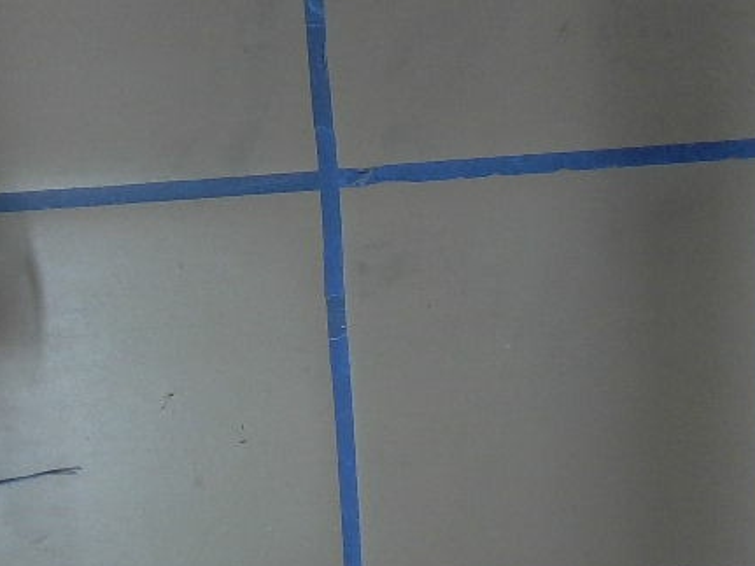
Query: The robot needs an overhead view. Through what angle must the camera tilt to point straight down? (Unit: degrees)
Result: around 9 deg
